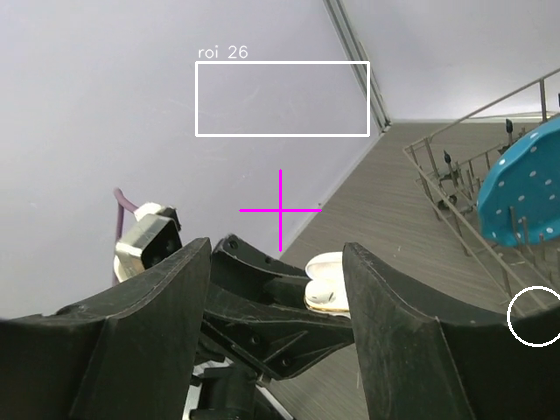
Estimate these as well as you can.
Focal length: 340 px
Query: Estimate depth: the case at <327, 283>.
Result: Its depth is about 23.3 centimetres.
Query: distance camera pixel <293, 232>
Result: I'd estimate 88.4 centimetres.
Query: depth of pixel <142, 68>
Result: It's 60.1 centimetres away.
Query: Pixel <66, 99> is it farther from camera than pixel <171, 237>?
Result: yes
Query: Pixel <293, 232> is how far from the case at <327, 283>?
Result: Close to 65.2 centimetres.
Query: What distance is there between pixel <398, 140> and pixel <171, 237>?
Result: Around 73.2 centimetres.
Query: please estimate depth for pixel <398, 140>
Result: About 85.5 centimetres from the camera.
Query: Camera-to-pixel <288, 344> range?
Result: 23.8 centimetres, roughly.
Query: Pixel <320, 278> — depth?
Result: Its depth is about 23.8 centimetres.
